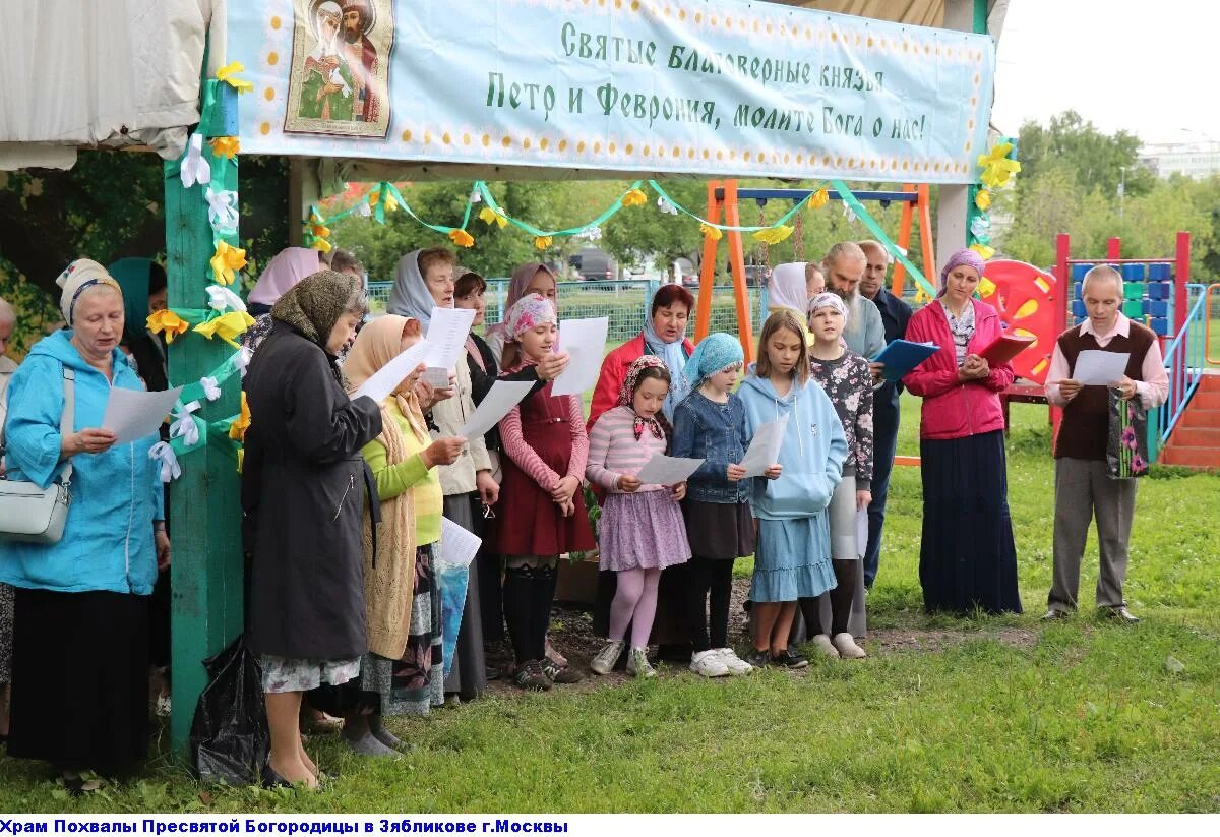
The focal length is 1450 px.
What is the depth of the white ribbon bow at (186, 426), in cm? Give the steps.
Opposite edges: (191, 401), (191, 446)
Real span: about 15.3 cm
Span in the image = 446 - 401 = 45 px
Depth = focal length * real span / span in the image = 1450 * 15.3 / 45 = 493.0 cm
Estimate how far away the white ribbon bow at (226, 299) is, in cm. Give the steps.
Opposite edges: (207, 302), (244, 302)
Real span: about 12.3 cm
Span in the image = 244 - 207 = 37 px
Depth = focal length * real span / span in the image = 1450 * 12.3 / 37 = 482.0 cm
